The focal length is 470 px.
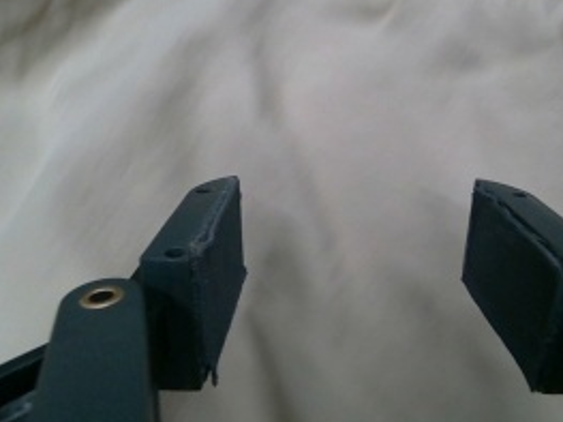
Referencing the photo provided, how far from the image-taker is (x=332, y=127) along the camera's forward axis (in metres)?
0.16

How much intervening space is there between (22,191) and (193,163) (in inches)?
2.16

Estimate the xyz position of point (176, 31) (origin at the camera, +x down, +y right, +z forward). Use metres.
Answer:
(-0.070, -0.040, 0.182)

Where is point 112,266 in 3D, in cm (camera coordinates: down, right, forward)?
(1.6, -4.8, 13.6)

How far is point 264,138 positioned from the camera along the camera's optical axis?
0.16m

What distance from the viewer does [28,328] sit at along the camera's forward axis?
13.2cm

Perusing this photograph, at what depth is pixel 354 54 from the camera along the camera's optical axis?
17.1 cm

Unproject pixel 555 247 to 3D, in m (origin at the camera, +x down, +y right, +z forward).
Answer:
(0.006, 0.045, 0.073)

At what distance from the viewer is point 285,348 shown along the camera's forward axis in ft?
0.42

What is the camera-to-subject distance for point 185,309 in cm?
7.7

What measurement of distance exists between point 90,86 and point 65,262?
0.221 feet

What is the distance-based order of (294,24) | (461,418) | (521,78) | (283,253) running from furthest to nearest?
1. (294,24)
2. (521,78)
3. (283,253)
4. (461,418)

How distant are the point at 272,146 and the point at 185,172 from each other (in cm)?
3.0

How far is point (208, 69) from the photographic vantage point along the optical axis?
17.2 cm

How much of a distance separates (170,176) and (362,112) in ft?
0.22

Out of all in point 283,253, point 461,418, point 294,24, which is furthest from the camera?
point 294,24

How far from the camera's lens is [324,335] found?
127 millimetres

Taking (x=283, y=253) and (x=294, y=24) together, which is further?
(x=294, y=24)

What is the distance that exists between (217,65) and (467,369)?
13.1cm

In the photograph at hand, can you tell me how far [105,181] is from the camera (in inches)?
6.02

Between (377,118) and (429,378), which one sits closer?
(429,378)

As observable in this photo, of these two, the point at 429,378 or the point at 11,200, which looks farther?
the point at 11,200

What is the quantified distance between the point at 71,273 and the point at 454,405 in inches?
4.43
